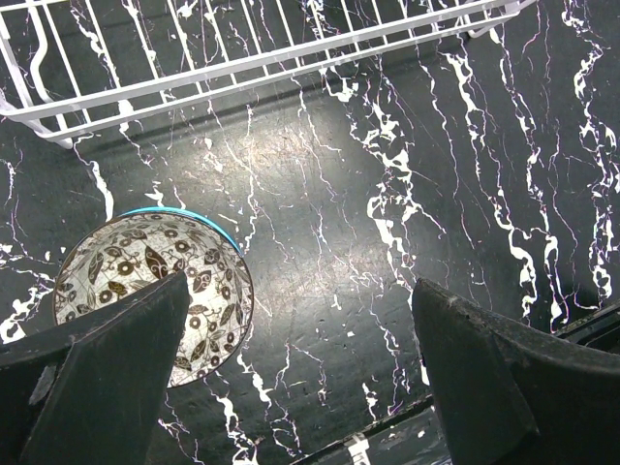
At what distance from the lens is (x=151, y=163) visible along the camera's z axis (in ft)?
1.020

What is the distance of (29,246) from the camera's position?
0.952 feet

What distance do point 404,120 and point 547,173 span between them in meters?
0.186

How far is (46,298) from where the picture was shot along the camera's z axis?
0.295m

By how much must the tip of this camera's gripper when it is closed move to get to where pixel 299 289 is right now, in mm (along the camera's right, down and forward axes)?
(-1, 31, 201)

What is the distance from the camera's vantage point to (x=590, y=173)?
0.435 meters

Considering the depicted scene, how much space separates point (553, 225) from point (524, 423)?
429 mm

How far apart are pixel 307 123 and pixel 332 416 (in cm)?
27.7

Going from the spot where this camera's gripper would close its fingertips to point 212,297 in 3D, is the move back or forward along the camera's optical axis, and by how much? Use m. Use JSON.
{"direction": "forward", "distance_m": 0.132}

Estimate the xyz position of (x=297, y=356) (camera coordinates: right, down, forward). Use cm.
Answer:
(-0.5, 11.3, 35.3)

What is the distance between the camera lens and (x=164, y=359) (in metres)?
0.125

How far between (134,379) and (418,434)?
0.375 metres

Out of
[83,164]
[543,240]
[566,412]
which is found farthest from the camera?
[543,240]

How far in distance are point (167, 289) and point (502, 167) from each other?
387 mm

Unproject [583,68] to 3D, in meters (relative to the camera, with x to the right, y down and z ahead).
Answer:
(0.317, -0.189, 0.425)

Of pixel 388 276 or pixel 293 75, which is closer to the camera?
pixel 293 75

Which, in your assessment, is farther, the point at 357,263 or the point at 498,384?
the point at 357,263

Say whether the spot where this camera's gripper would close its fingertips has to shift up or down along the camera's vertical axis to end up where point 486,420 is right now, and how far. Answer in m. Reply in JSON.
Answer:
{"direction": "down", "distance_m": 0.024}

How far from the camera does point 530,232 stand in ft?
1.366

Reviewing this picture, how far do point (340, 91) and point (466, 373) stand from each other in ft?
0.996

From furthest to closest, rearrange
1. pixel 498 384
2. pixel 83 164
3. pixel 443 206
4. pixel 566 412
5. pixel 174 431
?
1. pixel 443 206
2. pixel 174 431
3. pixel 83 164
4. pixel 498 384
5. pixel 566 412

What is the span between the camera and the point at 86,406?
0.081 m

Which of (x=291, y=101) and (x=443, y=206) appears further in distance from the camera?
(x=443, y=206)

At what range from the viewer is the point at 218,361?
261mm

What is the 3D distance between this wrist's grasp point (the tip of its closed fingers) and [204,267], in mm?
147

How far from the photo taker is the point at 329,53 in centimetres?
34.5

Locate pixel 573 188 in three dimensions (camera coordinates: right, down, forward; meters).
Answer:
(0.309, -0.053, 0.430)
